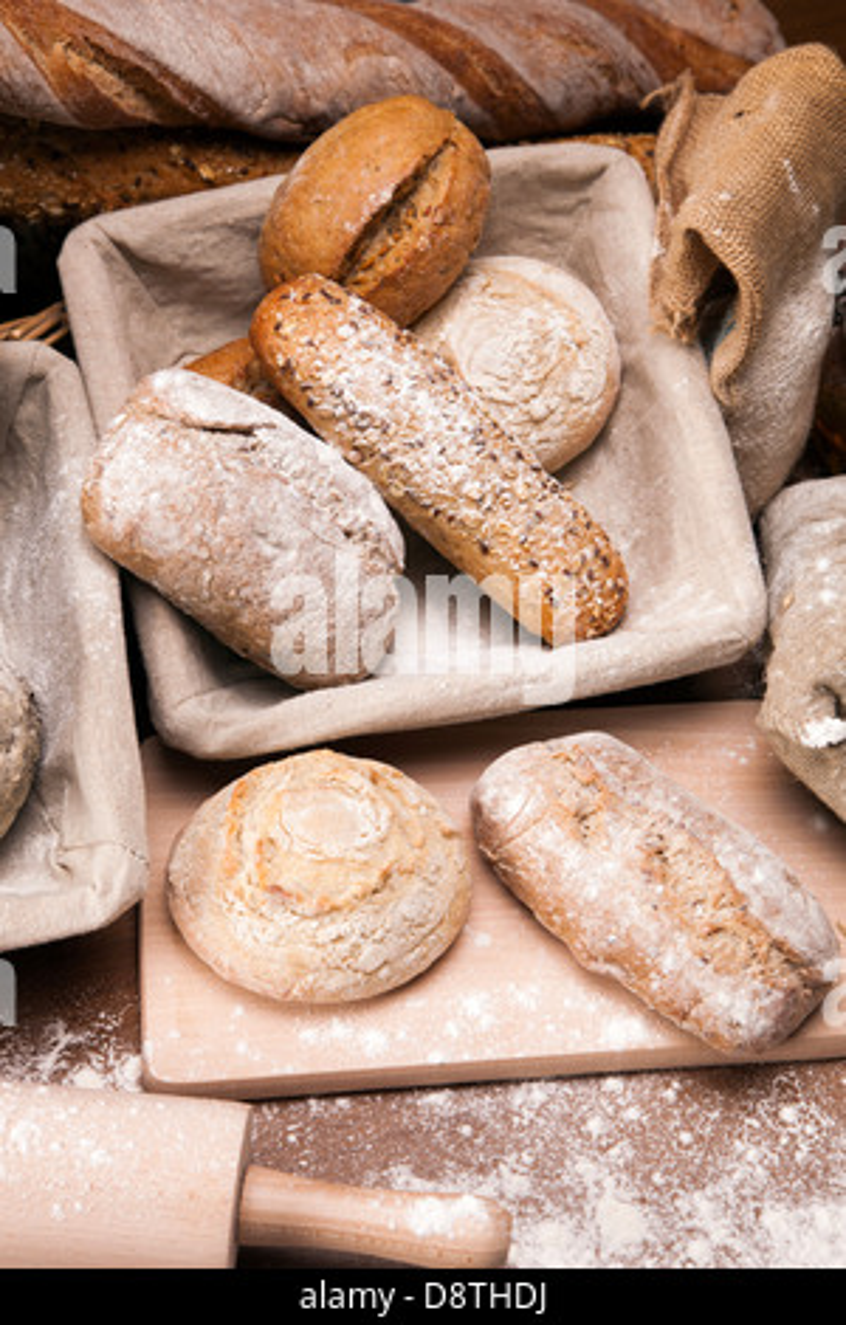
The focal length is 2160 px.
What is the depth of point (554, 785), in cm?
82.9
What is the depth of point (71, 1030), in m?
0.82
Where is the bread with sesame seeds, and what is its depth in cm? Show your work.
Pixel: (441, 460)
Opposite edges: (272, 294), (613, 627)
Size in pixels = √((613 - 272)² + (627 - 294)²) = 477 px
Physical size ≈ 19.0 cm
Distance from the camera = focal length × physical size / size in pixels = 2160 × 19.0 / 477 = 86.0 cm
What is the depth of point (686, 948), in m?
0.80
